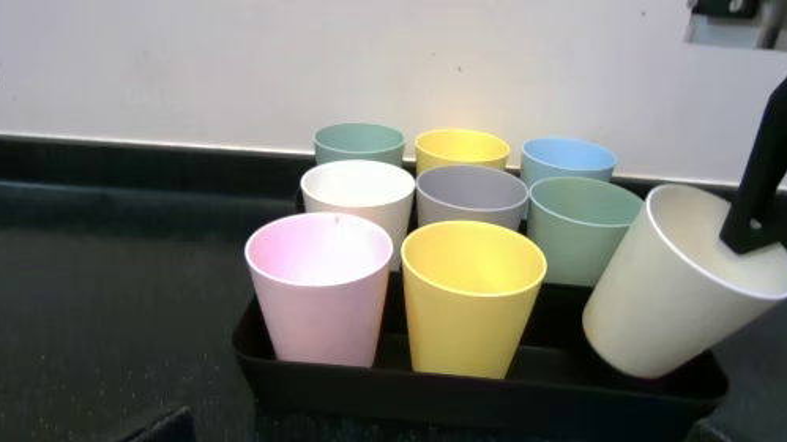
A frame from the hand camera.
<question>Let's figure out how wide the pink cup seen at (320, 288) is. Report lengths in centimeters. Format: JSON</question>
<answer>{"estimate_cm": 6.5}</answer>
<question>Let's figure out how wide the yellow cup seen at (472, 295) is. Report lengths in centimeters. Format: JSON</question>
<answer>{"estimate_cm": 6.6}</answer>
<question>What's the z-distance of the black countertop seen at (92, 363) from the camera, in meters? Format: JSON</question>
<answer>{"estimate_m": 0.318}</answer>
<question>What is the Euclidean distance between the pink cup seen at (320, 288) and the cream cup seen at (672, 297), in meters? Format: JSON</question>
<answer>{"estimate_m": 0.163}</answer>
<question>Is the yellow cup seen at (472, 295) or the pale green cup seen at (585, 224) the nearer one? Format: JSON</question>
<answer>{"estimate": "yellow cup"}</answer>
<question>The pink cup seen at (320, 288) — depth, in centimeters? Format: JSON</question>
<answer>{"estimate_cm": 23.9}</answer>
